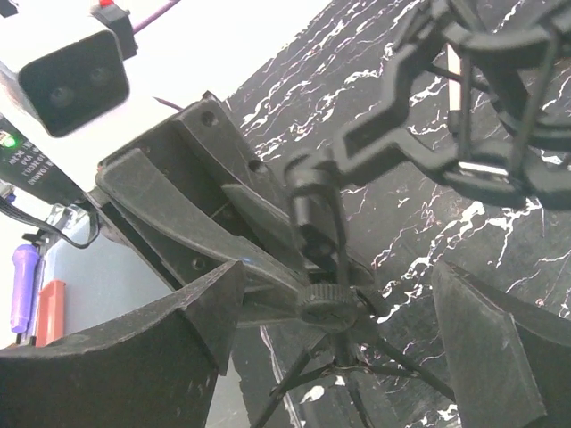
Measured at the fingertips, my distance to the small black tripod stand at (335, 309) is 1.6 cm.
